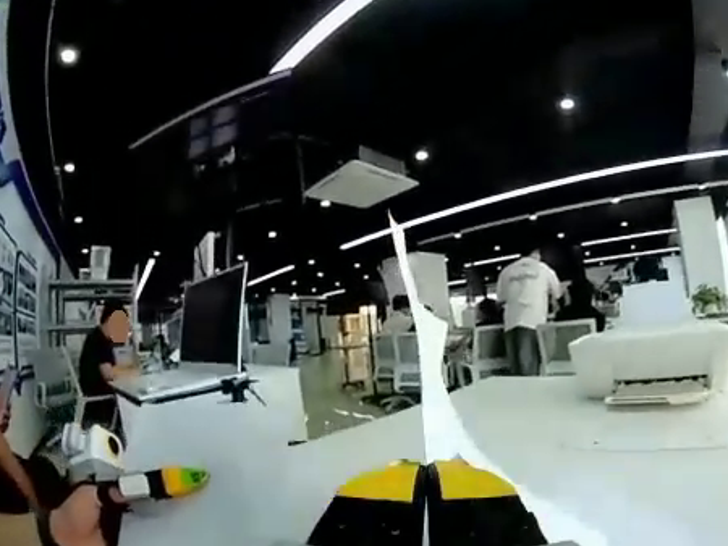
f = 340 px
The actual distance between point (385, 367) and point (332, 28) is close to 289 centimeters.
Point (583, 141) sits 304 centimeters from the camera.
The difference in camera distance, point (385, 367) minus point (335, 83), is 69 centimeters.
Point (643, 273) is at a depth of 399 centimeters.
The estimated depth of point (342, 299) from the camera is 541 centimeters.
